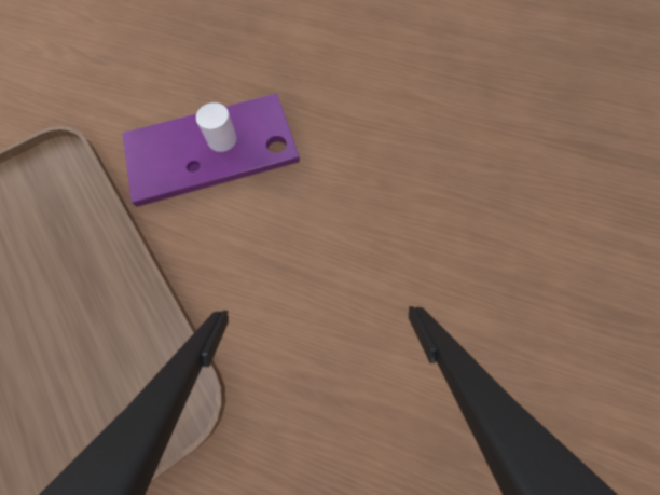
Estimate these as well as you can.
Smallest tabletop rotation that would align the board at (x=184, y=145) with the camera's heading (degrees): 68°
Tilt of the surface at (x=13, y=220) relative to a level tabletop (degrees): 0°
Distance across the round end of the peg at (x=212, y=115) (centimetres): 2.3 cm
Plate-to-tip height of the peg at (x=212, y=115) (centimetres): 2.8 cm
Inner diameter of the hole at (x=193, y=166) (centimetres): 1.1 cm
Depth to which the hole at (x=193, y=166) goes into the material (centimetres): 0.5 cm
